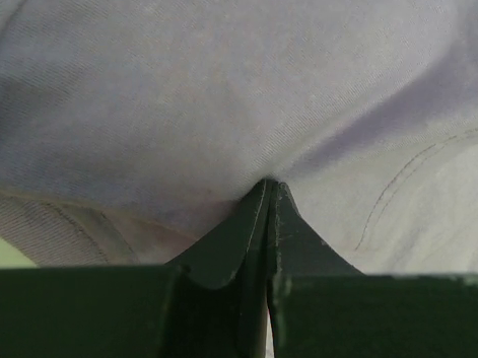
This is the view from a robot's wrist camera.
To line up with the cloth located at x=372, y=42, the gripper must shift right.
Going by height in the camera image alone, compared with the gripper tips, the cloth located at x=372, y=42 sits higher.
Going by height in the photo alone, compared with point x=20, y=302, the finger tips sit higher.
